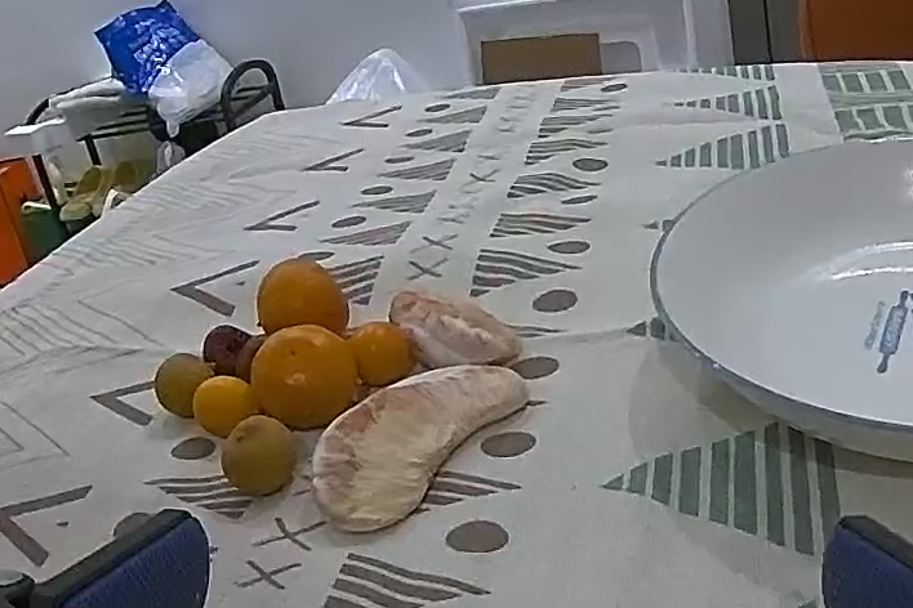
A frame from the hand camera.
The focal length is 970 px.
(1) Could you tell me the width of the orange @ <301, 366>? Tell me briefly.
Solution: Close to 40 millimetres.
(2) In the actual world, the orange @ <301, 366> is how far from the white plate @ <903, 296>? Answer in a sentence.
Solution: That's roughly 228 millimetres.
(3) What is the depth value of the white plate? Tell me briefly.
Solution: Roughly 348 millimetres.
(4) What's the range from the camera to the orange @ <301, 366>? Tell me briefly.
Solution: Depth: 344 millimetres.
